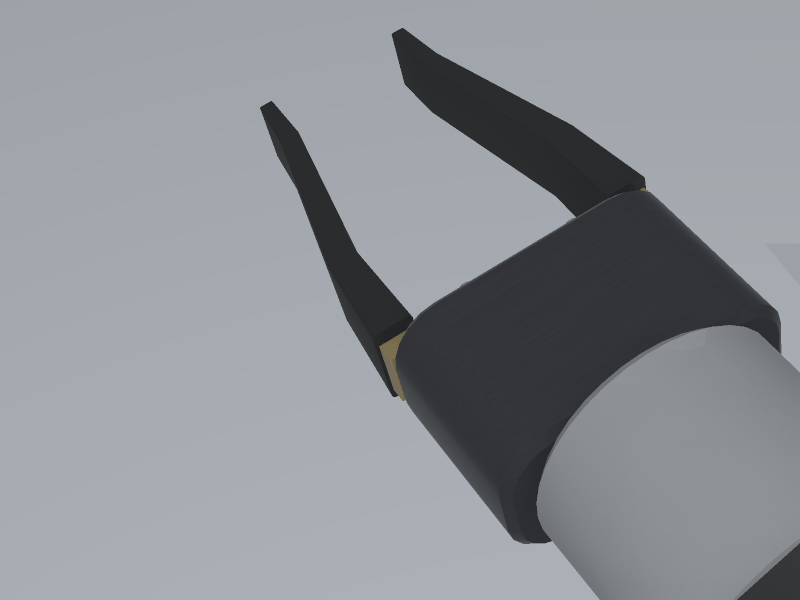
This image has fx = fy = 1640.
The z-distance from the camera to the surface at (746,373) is 37.9 cm.
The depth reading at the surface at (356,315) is 44.2 cm.
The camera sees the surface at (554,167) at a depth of 47.3 cm.
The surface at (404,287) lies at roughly 74.3 cm from the camera.
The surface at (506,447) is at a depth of 39.5 cm.
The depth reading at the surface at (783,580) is 33.9 cm.
